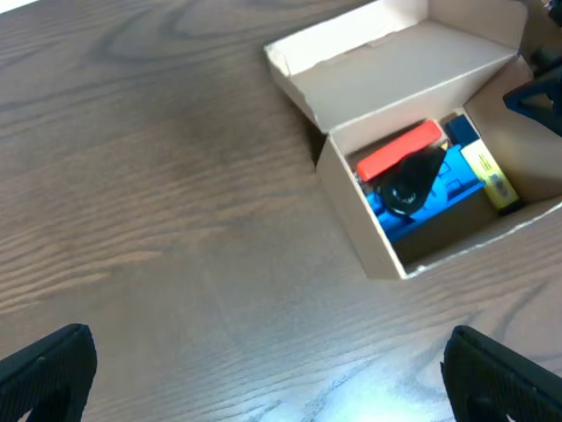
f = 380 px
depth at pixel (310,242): 16 inches.
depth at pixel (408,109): 14 inches.
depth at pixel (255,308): 16 inches.
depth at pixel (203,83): 17 inches.
